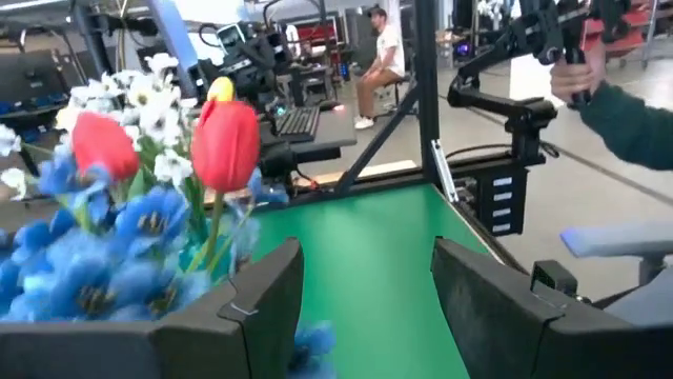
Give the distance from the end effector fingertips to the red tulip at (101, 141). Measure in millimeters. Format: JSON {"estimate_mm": 198}
